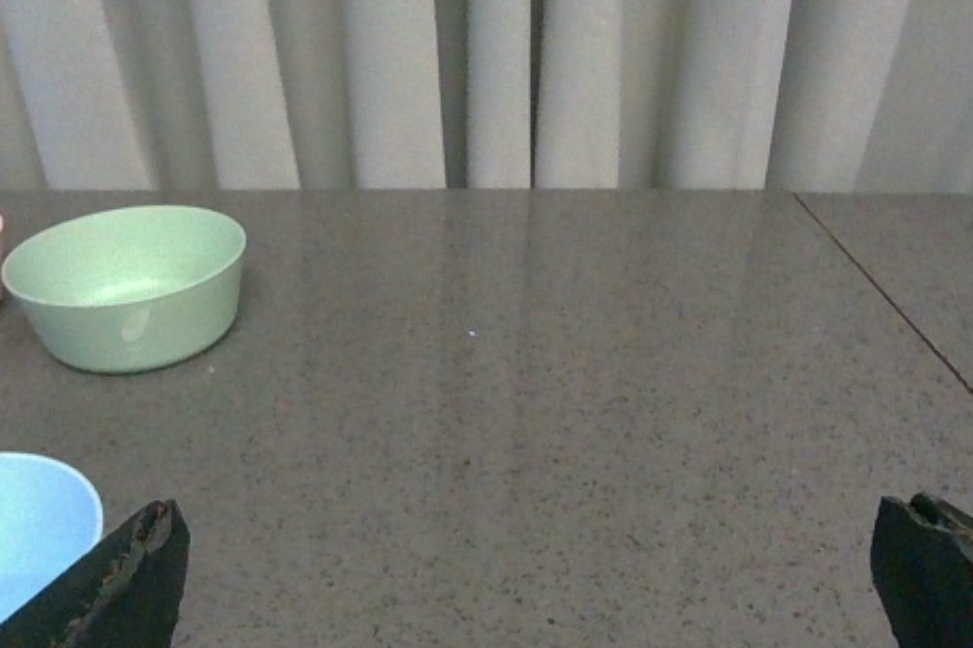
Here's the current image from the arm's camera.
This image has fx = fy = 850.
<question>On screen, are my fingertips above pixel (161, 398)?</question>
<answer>No.</answer>
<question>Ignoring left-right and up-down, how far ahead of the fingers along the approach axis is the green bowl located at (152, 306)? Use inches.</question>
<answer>Around 10.4 in to go.</answer>
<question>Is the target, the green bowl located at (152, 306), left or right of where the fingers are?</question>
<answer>From what I can see, left.</answer>
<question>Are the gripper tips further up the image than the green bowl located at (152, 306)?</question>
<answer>No.</answer>
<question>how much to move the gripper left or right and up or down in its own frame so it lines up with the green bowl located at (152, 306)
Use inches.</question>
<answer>The gripper should go 5.4 in left and 4.6 in down.</answer>
